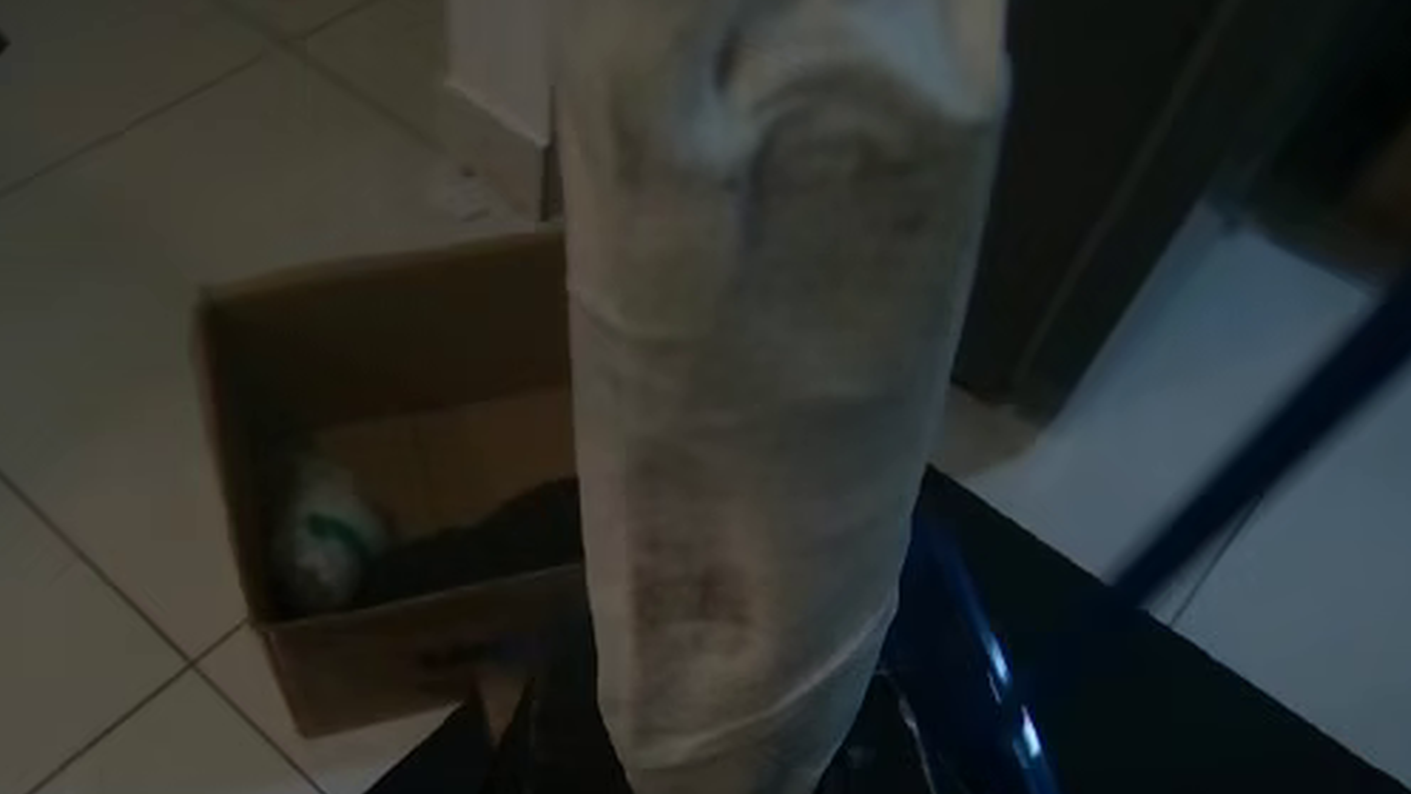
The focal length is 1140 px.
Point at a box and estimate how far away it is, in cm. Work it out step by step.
Position in the image: (428, 357)
Opposite edges: (373, 260), (436, 703)
Size in pixels = √((436 - 373)² + (703 - 260)²) = 447 px
Real size ≈ 31.2 cm
Depth = focal length · real size / size in pixels = 1140 · 31.2 / 447 = 79.6 cm
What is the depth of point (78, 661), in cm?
81.5
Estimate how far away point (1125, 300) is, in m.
0.815
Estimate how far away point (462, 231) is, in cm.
104.0
